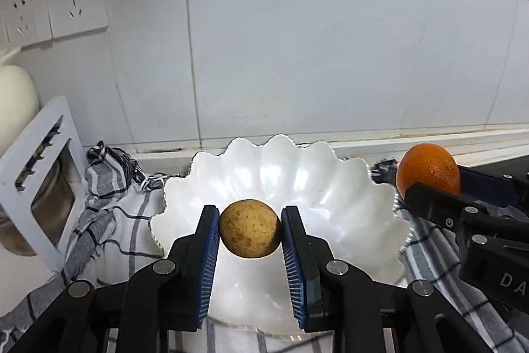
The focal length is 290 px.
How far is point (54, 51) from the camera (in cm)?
31.9
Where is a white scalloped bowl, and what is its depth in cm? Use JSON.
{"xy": [347, 210], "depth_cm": 36.0}
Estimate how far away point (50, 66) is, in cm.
32.9
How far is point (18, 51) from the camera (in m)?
0.249
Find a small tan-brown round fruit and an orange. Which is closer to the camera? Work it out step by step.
Small tan-brown round fruit: at (249, 224), depth ≈ 11.2 cm
Orange: at (428, 163), depth ≈ 15.2 cm
Comparison: 11.2 < 15.2
Closer: small tan-brown round fruit
